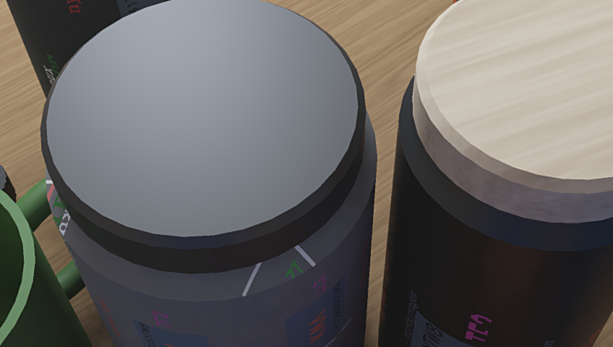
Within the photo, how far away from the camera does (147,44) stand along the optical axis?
0.740 feet

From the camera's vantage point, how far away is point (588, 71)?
0.191m

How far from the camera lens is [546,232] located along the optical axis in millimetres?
188

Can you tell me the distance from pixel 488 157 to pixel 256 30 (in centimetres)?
7.7

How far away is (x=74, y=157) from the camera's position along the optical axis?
0.205 metres

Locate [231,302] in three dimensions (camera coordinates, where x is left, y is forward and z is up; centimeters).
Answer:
(1.8, 20.7, -3.0)

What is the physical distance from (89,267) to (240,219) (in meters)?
0.044

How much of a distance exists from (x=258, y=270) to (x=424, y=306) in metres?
0.053

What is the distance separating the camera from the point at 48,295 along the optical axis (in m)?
0.254

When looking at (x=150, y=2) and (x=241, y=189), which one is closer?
(x=241, y=189)

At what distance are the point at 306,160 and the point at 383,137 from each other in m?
0.166

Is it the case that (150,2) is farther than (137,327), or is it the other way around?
(150,2)

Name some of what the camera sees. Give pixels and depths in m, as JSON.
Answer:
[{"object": "mug", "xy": [40, 286], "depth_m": 0.246}]

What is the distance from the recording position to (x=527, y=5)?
20.3cm

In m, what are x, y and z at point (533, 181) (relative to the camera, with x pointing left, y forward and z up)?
(-0.045, 0.176, -0.002)

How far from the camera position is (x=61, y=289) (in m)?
0.276

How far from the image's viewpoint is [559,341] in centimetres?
22.9

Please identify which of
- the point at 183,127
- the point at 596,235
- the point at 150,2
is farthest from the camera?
the point at 150,2
